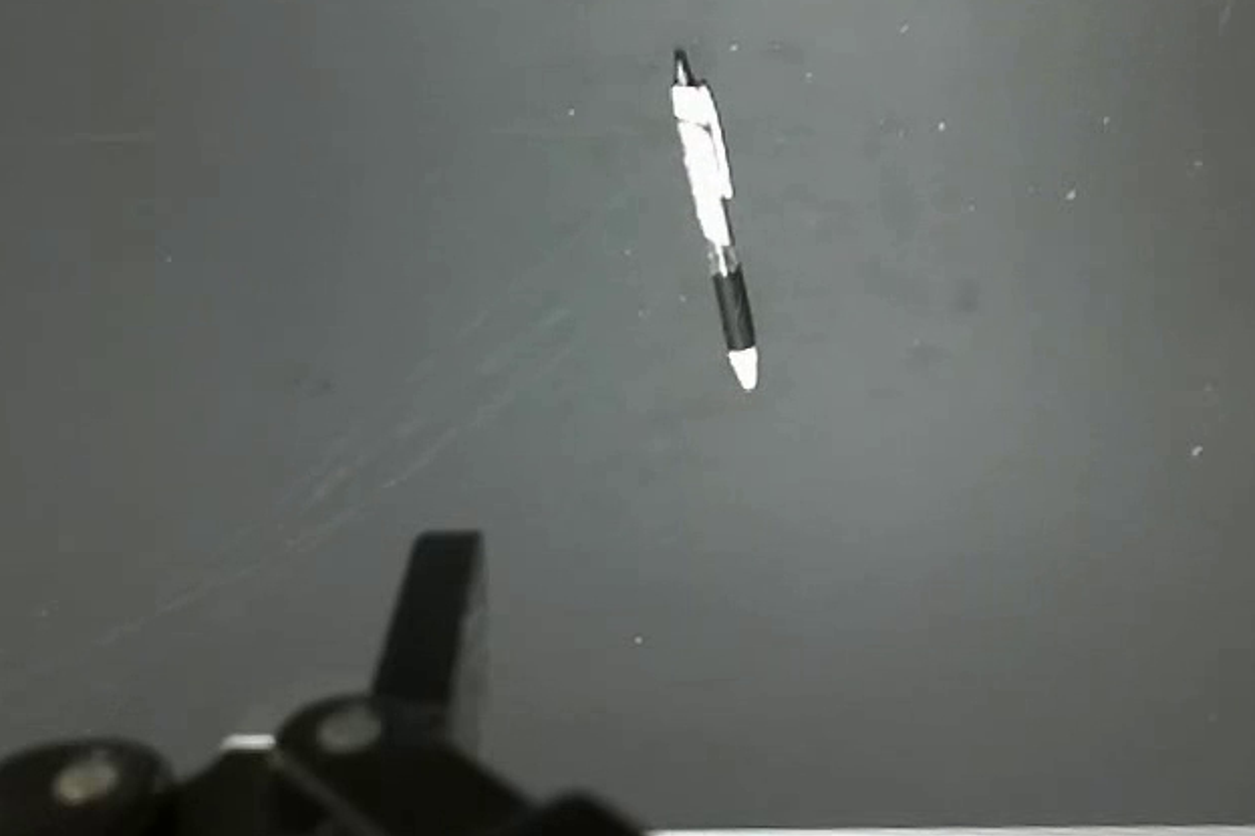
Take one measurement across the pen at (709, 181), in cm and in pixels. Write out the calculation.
Physical span: about 14.1 cm
Endpoints: (681, 50), (754, 387)
Span in pixels = sqrt((754 - 681)^2 + (387 - 50)^2) = 345 px
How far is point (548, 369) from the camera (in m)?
0.617
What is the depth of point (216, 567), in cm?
69.5
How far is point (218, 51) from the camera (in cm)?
55.7
